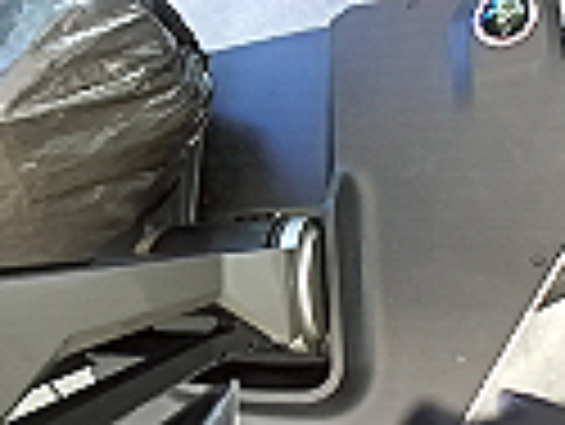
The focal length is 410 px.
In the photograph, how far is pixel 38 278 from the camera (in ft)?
0.572

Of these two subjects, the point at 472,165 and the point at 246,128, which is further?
the point at 246,128

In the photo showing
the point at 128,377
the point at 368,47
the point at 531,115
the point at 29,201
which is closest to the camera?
the point at 128,377

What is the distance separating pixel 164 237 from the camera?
37.2 centimetres

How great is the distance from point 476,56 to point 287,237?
0.840ft

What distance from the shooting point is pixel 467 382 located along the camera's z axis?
35.3 centimetres

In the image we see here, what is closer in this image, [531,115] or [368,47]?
[531,115]

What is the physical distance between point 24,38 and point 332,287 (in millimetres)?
304

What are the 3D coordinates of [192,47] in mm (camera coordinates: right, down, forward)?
(-87, -161, 404)

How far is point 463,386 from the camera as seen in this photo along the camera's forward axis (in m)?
0.354

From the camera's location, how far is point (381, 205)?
1.305ft

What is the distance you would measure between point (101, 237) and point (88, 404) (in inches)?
9.04

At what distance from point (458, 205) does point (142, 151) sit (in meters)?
0.292

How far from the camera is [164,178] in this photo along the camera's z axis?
0.421 meters

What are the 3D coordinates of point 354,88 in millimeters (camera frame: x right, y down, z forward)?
(76, -130, 423)

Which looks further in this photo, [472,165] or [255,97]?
[255,97]

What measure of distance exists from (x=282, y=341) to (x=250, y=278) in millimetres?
63

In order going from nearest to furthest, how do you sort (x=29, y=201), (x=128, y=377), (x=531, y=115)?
(x=128, y=377) < (x=29, y=201) < (x=531, y=115)

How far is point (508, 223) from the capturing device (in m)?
0.359

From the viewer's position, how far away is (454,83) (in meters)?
0.388

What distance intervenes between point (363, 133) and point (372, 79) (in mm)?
58

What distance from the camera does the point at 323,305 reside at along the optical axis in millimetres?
347

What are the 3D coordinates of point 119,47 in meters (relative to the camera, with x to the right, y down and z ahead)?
(-0.124, -0.127, 0.322)
